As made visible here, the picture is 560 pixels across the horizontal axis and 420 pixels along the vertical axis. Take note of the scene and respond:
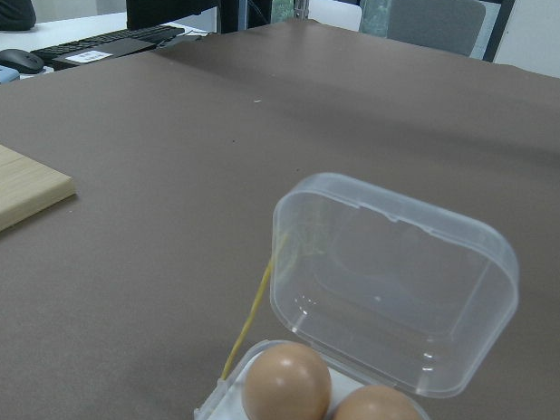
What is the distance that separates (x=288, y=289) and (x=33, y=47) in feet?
3.738

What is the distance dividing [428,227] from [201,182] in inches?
11.78

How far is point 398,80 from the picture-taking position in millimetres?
798

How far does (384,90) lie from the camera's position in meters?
0.737

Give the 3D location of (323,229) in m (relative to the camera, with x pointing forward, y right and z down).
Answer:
(0.188, 0.020, 0.009)

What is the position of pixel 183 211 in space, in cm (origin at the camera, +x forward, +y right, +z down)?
(38.1, -8.7, 0.1)

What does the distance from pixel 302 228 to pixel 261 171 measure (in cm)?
27.0

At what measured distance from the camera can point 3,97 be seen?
1.811 feet

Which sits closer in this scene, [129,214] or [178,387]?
[178,387]

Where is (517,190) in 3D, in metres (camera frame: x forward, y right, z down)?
(0.479, 0.272, -0.022)

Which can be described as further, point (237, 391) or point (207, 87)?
point (207, 87)

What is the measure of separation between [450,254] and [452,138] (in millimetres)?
473

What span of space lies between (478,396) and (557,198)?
319mm

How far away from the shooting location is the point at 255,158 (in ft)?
1.570

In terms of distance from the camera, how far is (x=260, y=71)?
759mm

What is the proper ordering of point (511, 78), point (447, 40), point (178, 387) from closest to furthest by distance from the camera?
point (178, 387), point (511, 78), point (447, 40)

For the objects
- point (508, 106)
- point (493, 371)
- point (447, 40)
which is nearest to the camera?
point (493, 371)

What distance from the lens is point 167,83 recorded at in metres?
0.653

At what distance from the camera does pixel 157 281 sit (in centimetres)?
30.6

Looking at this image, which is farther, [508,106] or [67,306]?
[508,106]

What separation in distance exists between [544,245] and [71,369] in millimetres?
401

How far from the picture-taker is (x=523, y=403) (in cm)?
25.2

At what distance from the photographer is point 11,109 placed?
1.717ft
